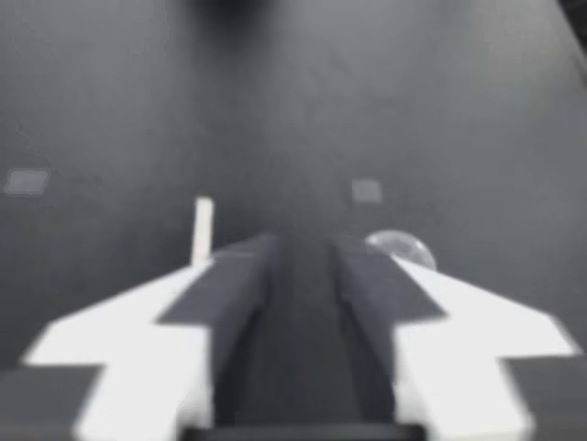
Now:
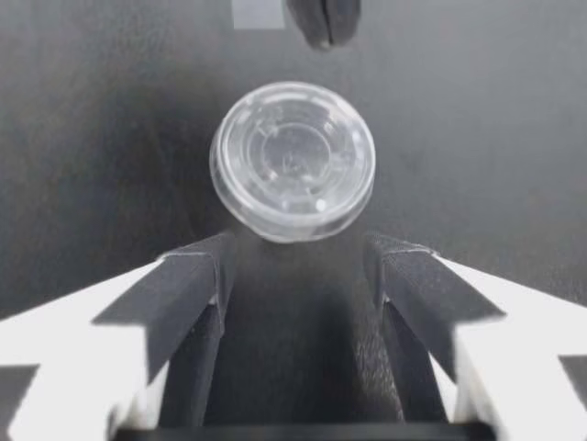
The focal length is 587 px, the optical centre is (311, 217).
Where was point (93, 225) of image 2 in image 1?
[287, 301]
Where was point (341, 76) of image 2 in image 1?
[414, 230]
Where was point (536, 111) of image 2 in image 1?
[524, 253]
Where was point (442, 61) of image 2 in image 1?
[470, 223]
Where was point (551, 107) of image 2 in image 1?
[534, 251]
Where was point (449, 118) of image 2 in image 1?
[474, 255]
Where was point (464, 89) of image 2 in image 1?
[483, 239]
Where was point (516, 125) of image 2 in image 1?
[513, 260]
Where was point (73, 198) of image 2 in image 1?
[277, 287]
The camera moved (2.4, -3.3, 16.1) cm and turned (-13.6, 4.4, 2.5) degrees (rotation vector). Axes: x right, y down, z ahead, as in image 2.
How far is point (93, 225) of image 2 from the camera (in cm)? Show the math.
Same point in image 1: (287, 301)
Lens distortion: small
With the camera's turn undone = (287, 301) rotated by (13.6, -4.4, -2.5) degrees = (242, 163)
Shift in x = 242 - 93 = 149 px
Pixels from centre = 242 - 311 = -69 px
Depth = (focal length * move right - pixels from centre * move ahead) / shift = (587 * 2.4 - (-69) * 16.1) / 149 = (1408.8 - (-1110.9)) / 149 = 2519.7 / 149 = 16.9 cm
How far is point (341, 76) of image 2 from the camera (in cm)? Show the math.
Same point in image 1: (414, 230)
Lens distortion: small
With the camera's turn undone = (414, 230) rotated by (13.6, -4.4, -2.5) degrees = (367, 86)
Shift in x = 367 - 341 = 26 px
Pixels from centre = 367 - 311 = 56 px
Depth = (focal length * move right - pixels from centre * move ahead) / shift = (587 * 2.4 - 56 * 16.1) / 26 = (1408.8 - 901.6) / 26 = 507.2 / 26 = 19.5 cm
